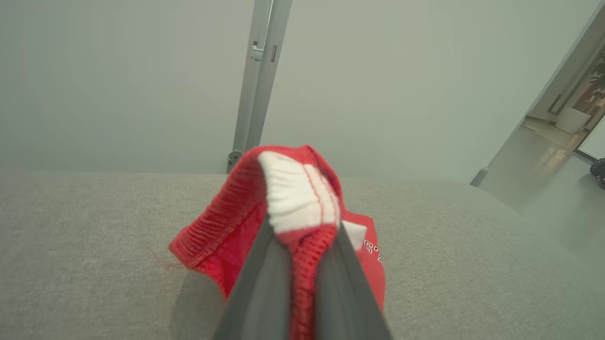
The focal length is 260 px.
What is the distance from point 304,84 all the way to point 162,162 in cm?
36.0

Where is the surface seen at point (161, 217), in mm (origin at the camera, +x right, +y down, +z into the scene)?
(-136, 46, 243)

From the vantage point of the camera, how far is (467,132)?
836 millimetres

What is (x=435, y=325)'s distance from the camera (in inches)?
9.55

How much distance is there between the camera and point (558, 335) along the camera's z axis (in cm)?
29.0

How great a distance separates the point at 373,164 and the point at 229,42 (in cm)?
52.2

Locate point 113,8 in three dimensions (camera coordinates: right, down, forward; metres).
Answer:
(-0.300, -0.257, 0.372)

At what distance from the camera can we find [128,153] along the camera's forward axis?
1.680 feet

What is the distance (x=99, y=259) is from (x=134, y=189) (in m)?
0.092

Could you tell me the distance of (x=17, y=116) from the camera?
1.321ft

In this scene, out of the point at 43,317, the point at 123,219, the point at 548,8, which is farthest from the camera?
the point at 548,8

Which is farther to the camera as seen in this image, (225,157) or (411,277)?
(225,157)

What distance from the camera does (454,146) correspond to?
0.853 m

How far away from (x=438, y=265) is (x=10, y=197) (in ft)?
1.473

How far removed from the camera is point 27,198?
214mm

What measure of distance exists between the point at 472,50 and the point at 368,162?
399 mm

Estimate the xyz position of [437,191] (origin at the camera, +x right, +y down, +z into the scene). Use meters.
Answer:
(0.263, 0.041, 0.507)

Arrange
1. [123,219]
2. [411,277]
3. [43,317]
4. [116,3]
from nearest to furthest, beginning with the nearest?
[43,317] → [123,219] → [411,277] → [116,3]

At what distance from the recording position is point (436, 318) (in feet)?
0.815

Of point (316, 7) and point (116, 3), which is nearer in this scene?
point (116, 3)

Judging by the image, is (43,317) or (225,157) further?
(225,157)

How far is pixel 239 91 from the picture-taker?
0.521 metres

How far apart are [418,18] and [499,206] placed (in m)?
0.442
